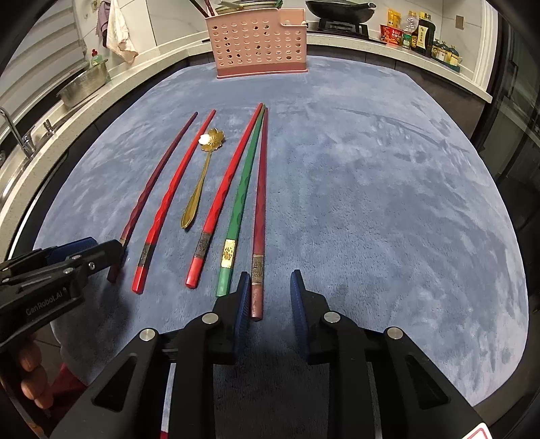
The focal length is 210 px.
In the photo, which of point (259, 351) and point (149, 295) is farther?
point (149, 295)

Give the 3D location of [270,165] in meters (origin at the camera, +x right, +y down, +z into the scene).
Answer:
(-0.001, -0.055, 0.181)

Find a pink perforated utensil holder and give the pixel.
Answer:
[260,44]

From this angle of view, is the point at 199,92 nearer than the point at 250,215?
No

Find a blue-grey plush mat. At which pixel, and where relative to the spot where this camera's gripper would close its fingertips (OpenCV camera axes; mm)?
(371, 203), offset (78, -55, 22)

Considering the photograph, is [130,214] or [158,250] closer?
[158,250]

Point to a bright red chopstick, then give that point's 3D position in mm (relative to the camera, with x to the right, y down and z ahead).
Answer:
[172,188], at (-90, -35, 173)

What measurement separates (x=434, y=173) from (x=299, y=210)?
15.6cm

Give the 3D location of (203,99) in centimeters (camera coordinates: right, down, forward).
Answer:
(-11.3, -21.0, 28.5)

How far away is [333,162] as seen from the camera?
17.8cm

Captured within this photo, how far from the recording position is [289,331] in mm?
109

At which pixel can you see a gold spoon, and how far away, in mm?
(199, 182), 177 mm

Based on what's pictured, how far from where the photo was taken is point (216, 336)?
0.228ft

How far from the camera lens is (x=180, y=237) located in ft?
0.49

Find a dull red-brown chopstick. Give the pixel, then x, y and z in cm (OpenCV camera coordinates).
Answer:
(261, 189), at (-0.8, -3.0, 16.4)

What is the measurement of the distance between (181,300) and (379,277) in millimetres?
130

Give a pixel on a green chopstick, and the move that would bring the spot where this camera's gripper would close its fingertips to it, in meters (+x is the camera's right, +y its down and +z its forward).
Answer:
[243, 192], offset (-0.023, -0.063, 0.034)

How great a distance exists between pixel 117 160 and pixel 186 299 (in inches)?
9.21

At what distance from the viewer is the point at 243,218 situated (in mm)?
153

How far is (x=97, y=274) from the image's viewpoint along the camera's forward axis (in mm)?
137

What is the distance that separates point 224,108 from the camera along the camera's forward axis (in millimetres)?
253

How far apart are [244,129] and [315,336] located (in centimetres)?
21.6

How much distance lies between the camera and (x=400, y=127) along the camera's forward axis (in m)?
0.21
